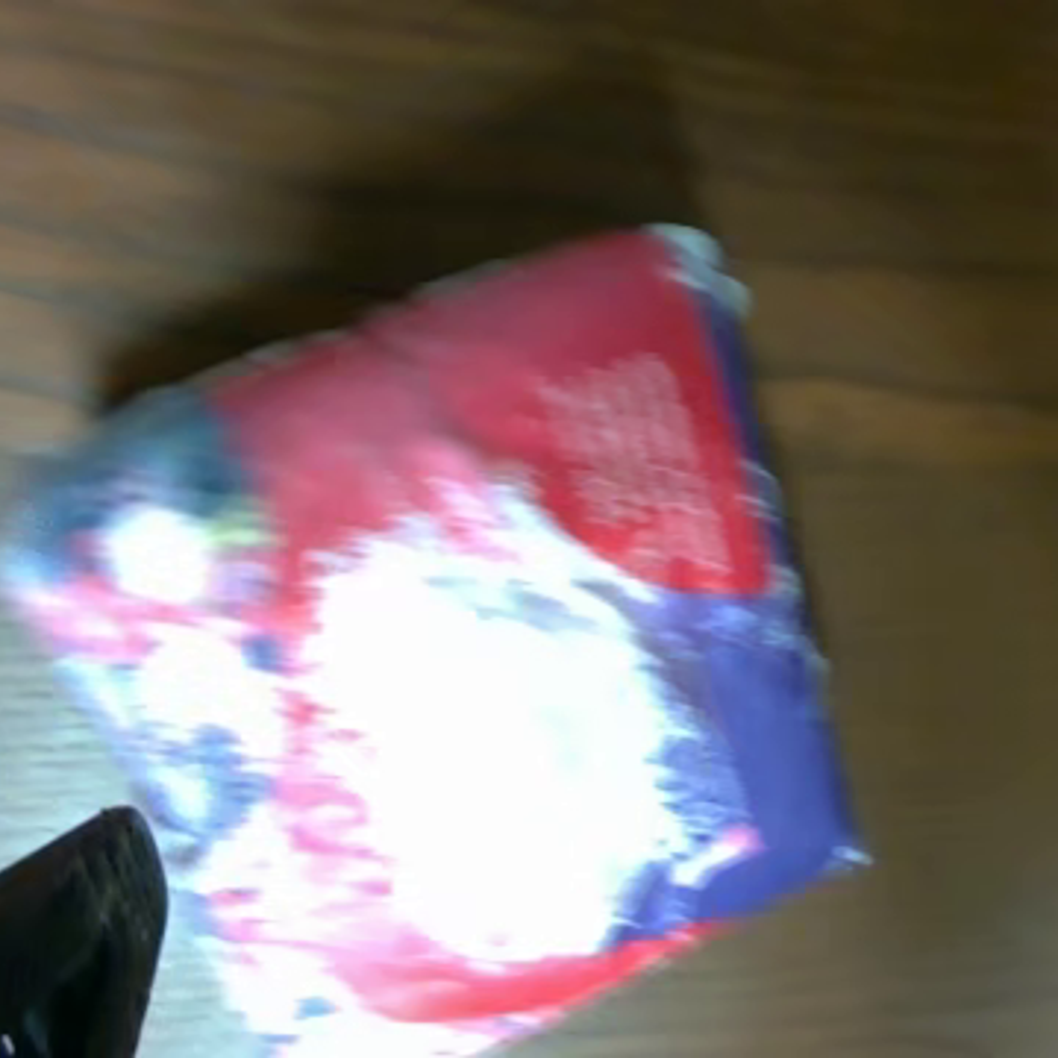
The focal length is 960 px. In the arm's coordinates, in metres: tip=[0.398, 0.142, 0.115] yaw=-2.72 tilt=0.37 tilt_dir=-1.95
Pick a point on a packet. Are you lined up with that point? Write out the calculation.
Packet: at (398, 577)
Spot straight below the gripper: (508, 677)
Error right in the picture ≈ -0.017 m
Error up in the picture ≈ 0.018 m
Picture right, in the arm's axes = (cos(yaw), sin(yaw)) = (cos(-2.72), sin(-2.72)) = (-0.912, -0.409)
Picture up, in the arm's axes = (-sin(yaw), cos(yaw)) = (0.409, -0.912)
Move = error right × picture right + error up × picture up = -0.017 × (-0.912, -0.409) + 0.018 × (0.409, -0.912) = (0.023, -0.009) m
New position = tip + move = (0.398, 0.142) + (0.023, -0.009) = (0.421, 0.133) m
Distance to move = √(0.023² + (-0.009)²) = 0.025 m
Lined up (within 0.02 m)? 0.025 ≥ 0.02, so no
